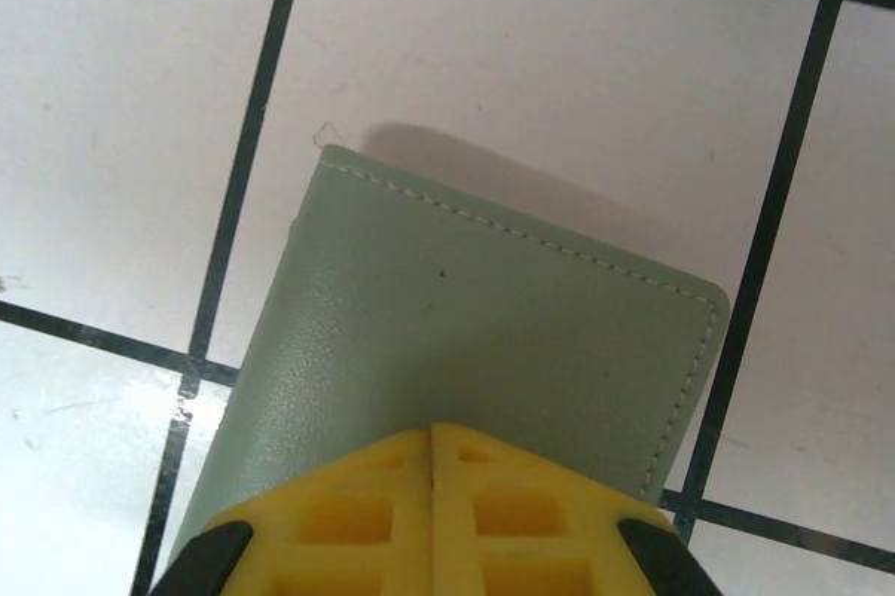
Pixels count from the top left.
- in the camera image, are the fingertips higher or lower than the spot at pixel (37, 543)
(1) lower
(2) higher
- 2
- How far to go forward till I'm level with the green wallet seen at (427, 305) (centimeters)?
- 1.2 centimeters
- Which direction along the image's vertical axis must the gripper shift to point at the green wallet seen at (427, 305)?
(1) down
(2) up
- 2
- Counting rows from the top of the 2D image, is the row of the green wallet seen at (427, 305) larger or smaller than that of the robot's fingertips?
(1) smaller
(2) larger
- 1
